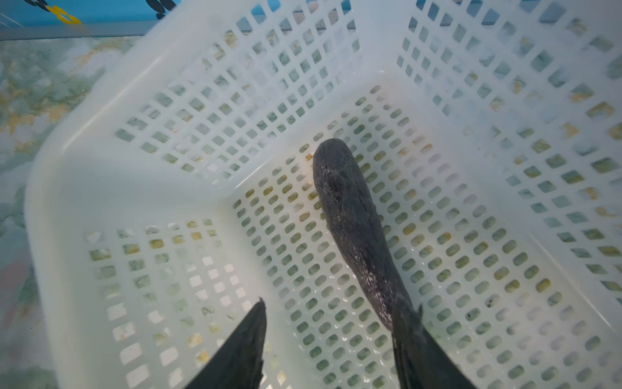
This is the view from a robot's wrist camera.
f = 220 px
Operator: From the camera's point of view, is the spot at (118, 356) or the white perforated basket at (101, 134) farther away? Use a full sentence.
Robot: For the white perforated basket at (101, 134) versus the spot at (118, 356), the deeper object is the white perforated basket at (101, 134).
